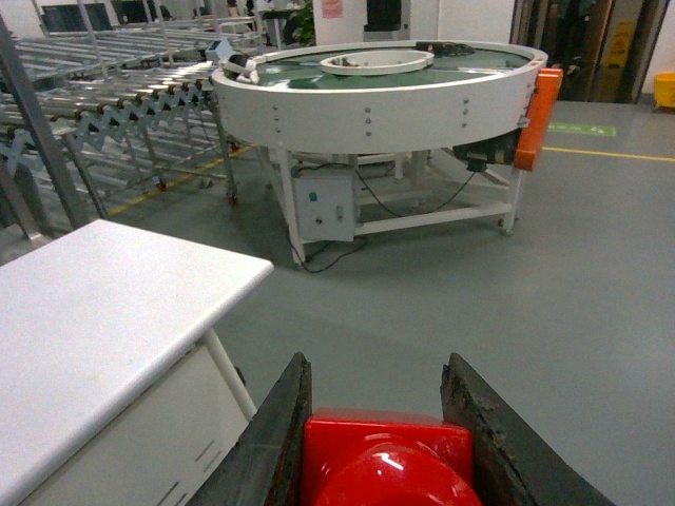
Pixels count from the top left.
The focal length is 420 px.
Estimate the distance from the camera to the point at [339, 195]. (Unit: centimetres)
177.9 centimeters
Please report the distance between the lens and the point at [278, 424]. (Unit: centimetres)
7.3 centimeters
Give me the range from the camera to the point at [259, 414]. (Unit: centimetres)
7.5 centimeters
The point at [498, 400] — depth? (Unit: centimetres)
7.8 centimeters
